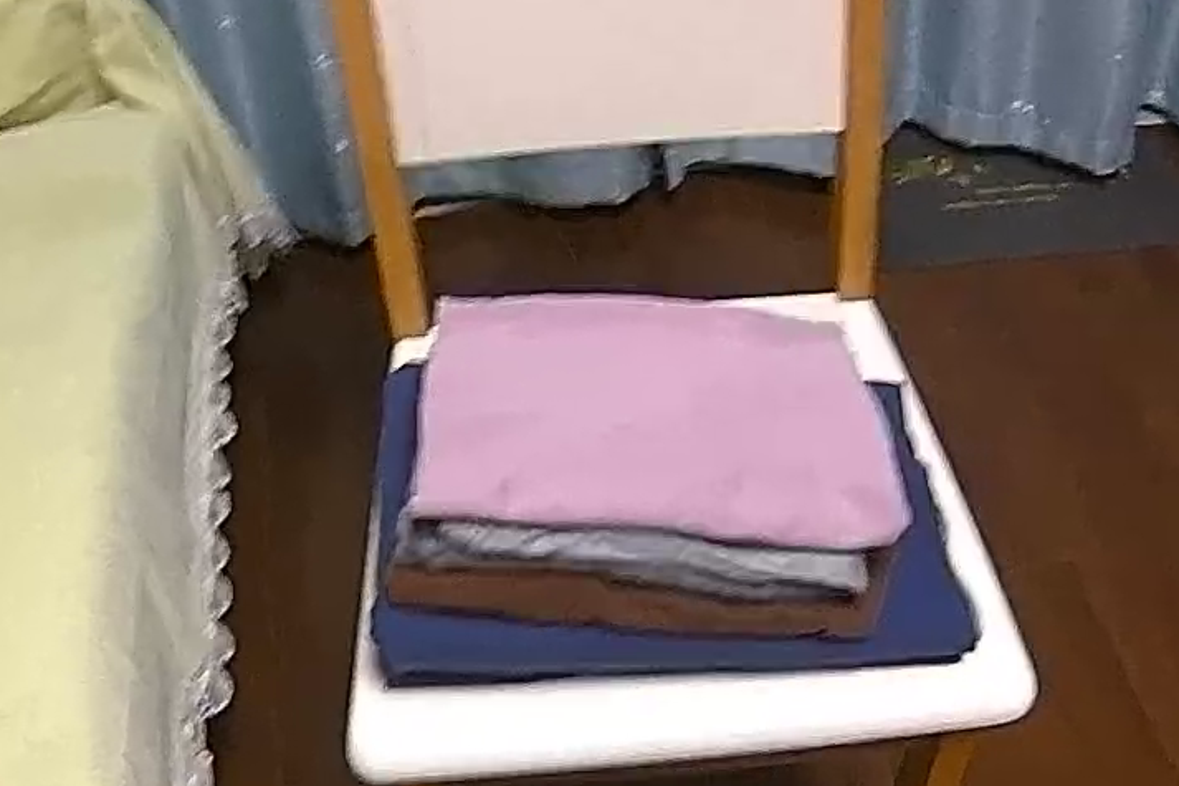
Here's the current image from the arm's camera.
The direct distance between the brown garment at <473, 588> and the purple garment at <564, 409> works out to 10.9 centimetres.
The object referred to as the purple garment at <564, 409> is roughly 26.1 centimetres long.
